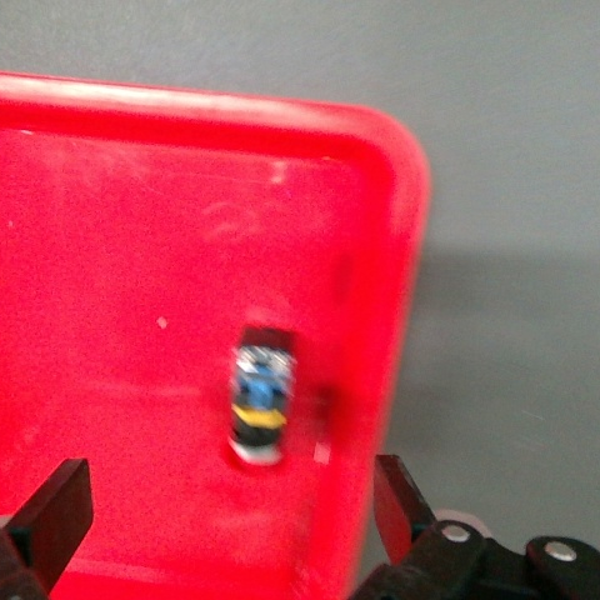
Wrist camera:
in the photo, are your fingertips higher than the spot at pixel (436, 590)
yes
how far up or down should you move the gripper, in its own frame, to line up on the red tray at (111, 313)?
up: 2 inches
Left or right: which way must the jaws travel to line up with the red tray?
left
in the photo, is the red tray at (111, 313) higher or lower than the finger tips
higher
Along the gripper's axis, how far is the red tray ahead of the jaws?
4 inches
